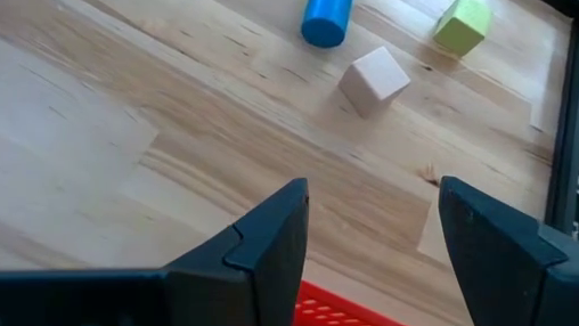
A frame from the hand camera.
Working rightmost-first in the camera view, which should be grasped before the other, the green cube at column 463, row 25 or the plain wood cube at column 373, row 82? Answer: the green cube
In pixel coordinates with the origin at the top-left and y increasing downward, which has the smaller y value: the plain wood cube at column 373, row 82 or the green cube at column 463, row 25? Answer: the green cube
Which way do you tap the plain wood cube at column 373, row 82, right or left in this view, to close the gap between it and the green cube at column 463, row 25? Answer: right
